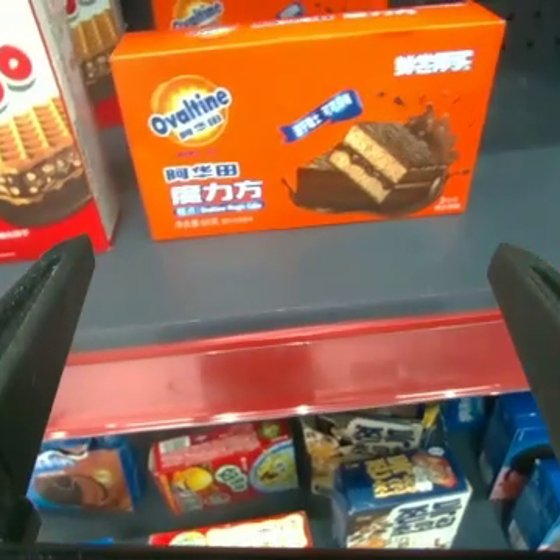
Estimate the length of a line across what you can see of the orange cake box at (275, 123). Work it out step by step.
Real size: about 17.0 cm
Endpoints: (128, 137), (486, 105)
Size in pixels = sqrt((486 - 128)^2 + (137 - 105)^2) = 359 px
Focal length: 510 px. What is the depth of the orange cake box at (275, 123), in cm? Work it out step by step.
Distance from the camera = focal length * real size / size in pixels = 510 * 17.0 / 359 = 24.2 cm
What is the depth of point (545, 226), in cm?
27.0
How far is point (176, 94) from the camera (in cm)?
22.9
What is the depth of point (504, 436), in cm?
51.4
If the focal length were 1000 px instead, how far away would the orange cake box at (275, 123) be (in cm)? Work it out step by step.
Distance from the camera = focal length * real size / size in pixels = 1000 * 17.0 / 359 = 47.4 cm
